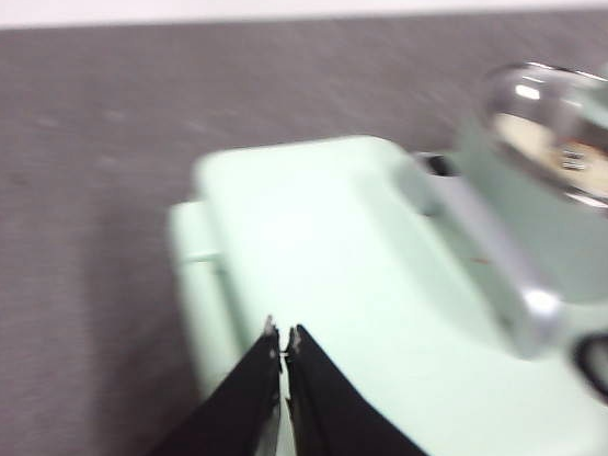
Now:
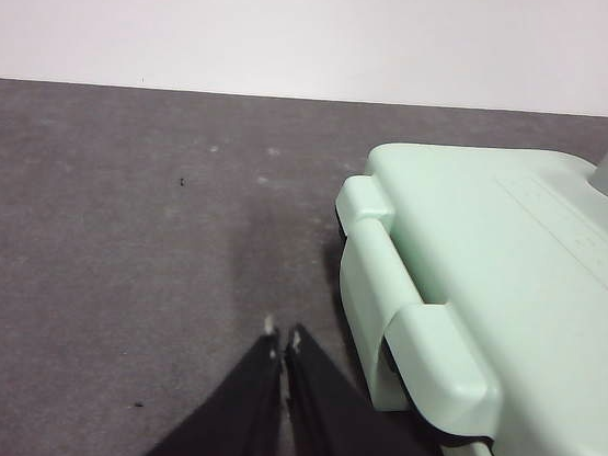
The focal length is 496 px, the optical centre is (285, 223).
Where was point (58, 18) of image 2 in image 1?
out of view
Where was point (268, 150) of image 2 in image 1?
[110, 114]
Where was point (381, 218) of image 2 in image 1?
[209, 258]
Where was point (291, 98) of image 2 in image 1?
[132, 22]
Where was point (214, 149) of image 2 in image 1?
[48, 122]
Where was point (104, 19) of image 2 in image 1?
out of view
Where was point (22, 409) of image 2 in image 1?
out of view
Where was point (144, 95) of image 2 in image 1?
out of view
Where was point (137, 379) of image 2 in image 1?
[8, 439]
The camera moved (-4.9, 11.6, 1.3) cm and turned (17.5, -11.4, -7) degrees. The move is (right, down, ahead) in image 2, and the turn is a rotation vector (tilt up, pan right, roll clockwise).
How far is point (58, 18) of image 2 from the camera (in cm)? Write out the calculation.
Same point in image 1: out of view, so can't triangulate
Depth ≈ 61.2 cm
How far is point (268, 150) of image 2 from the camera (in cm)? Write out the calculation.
Same point in image 1: (110, 114)
Lens distortion: small
Without the rotation = (110, 114) rotated by (-17.5, 11.4, 7) degrees = (223, 256)
Parallax in y = 256 - 150 = 106 px
Pixels from centre = 256 - 223 = 33 px
Depth = (focal length × move down - pixels from centre × move ahead) / parallax = (496 × 11.6 - 33 × 1.3) / 106 = (5753.6 - 42.9) / 106 = 5710.7 / 106 = 53.9 cm
